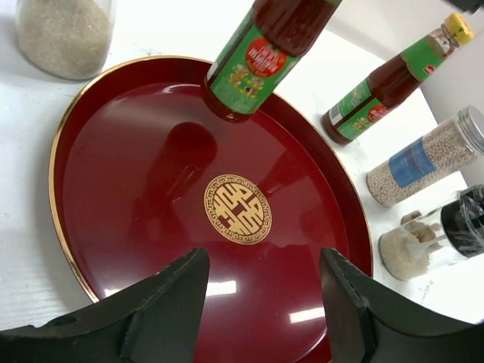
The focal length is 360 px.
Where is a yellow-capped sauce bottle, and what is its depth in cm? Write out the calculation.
Position in the image: (386, 88)
Edge pixels: (385, 63), (409, 94)
Span in pixels = √((409 - 385)² + (94 - 63)²) = 39 px
True span ≈ 4.6 cm
Depth = focal length · true span / span in pixels = 360 · 4.6 / 39 = 42.5 cm
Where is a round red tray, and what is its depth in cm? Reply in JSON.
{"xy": [156, 180], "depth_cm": 28.5}
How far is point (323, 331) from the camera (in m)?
0.319
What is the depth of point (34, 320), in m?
0.201
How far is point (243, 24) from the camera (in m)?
0.264
